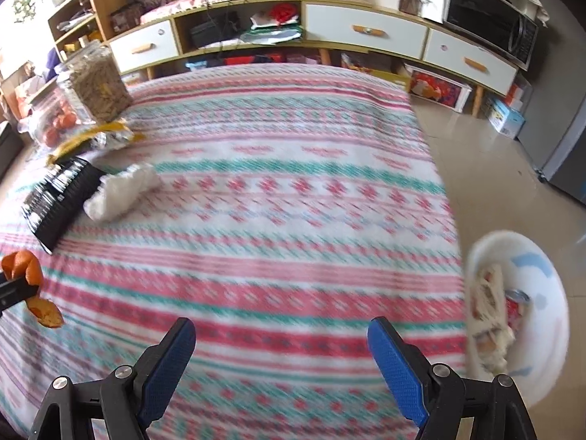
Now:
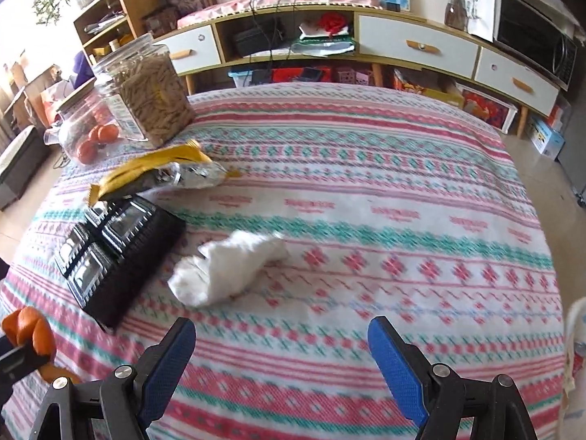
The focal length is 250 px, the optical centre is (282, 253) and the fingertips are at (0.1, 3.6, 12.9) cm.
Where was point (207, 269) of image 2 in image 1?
[105, 193]
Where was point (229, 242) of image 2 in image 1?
[119, 176]
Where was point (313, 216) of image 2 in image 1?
[187, 158]
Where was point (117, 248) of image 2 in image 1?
[60, 190]
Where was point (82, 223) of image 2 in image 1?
[41, 182]
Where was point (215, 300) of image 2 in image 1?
[110, 214]
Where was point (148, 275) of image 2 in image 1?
[78, 210]
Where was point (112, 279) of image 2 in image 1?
[56, 214]
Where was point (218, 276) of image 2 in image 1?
[111, 197]
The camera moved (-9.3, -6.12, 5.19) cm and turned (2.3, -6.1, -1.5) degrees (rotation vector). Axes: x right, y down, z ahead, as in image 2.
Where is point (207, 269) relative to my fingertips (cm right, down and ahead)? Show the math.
Match in image 1: (105, 193)
Lens distortion: too large to triangulate
Depth by eye ≈ 14.0 cm
Right of the camera = (x − centre x) × depth / focal length = (207 − 282) × 14.0 / 250 = -4.2 cm
Down from the camera = (y − centre y) × depth / focal length = (269 − 253) × 14.0 / 250 = 0.9 cm
From the fingertips = (right, down, depth) − fingertips = (-4.2, 0.9, 14.0) − (0.1, 3.6, 12.9) = (-4.3, -2.7, 1.1) cm
Between the fingers? no
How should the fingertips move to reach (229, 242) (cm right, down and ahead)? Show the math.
Match in image 1: (119, 176)
Lens distortion: too large to triangulate
Depth by eye ≈ 14.9 cm
Right of the camera = (x − centre x) × depth / focal length = (229 − 282) × 14.9 / 250 = -3.2 cm
Down from the camera = (y − centre y) × depth / focal length = (242 − 253) × 14.9 / 250 = -0.7 cm
From the fingertips = (right, down, depth) − fingertips = (-3.2, -0.7, 14.9) − (0.1, 3.6, 12.9) = (-3.3, -4.3, 2.0) cm
Between the fingers? no
